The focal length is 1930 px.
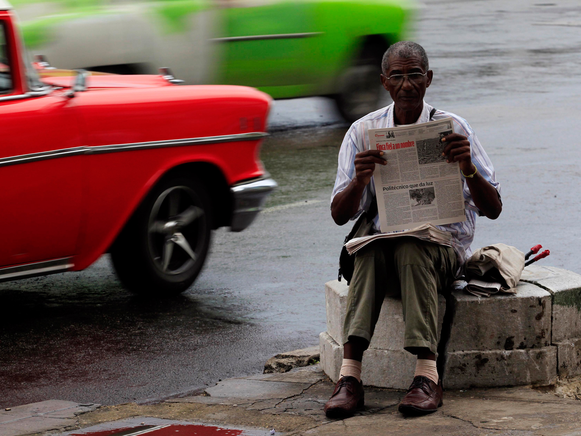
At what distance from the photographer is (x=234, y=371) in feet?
30.9

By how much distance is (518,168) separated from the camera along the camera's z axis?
18.3 meters

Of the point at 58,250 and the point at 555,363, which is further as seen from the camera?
the point at 58,250

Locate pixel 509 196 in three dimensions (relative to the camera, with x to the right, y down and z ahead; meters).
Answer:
(1.86, -0.19, 16.38)

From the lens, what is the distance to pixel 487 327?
7916 mm

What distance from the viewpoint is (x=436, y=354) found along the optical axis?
7.65 m

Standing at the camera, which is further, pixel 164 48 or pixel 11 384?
pixel 164 48

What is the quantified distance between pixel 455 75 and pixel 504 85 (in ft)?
5.58

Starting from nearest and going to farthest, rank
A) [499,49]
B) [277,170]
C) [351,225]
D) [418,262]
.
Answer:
[418,262]
[351,225]
[277,170]
[499,49]

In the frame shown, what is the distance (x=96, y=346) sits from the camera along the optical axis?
32.8 ft

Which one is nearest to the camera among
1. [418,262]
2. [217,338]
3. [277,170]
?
[418,262]

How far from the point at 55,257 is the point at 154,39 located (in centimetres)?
881

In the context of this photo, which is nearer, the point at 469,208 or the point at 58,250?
the point at 469,208

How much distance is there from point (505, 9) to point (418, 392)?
4202 cm

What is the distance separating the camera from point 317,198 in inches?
652

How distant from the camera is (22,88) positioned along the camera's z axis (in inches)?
405

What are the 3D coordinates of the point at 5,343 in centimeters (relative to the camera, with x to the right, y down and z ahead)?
(-148, 65, 1003)

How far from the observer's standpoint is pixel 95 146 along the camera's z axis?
10.4 metres

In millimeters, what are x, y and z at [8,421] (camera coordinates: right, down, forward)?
(-1112, 800, 7603)

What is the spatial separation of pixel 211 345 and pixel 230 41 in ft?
32.8

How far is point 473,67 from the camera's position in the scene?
31.1 meters

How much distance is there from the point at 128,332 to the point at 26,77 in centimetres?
148

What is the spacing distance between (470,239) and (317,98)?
62.9ft
